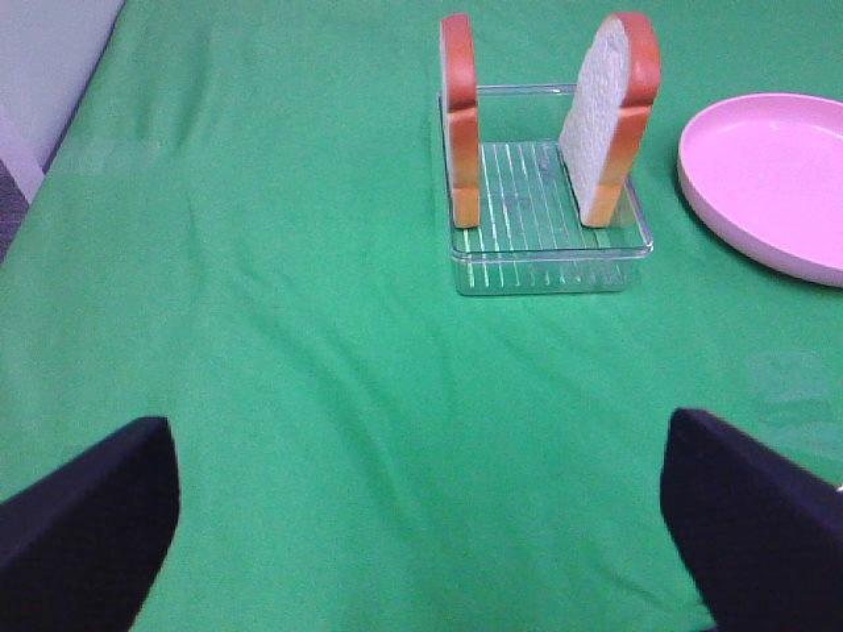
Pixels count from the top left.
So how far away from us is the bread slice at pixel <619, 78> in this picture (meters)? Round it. The range from the camera to the bread slice at pixel <619, 78> is 0.42 metres.
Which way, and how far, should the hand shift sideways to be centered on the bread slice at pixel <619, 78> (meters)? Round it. Relative to the jaws, the side-to-side position of the bread slice at pixel <619, 78> is 0.14 metres right.
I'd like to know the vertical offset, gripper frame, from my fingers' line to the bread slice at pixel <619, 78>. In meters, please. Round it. The up/down move of the end effector in its own frame that lines it up with the bread slice at pixel <619, 78> is 0.05 metres up.
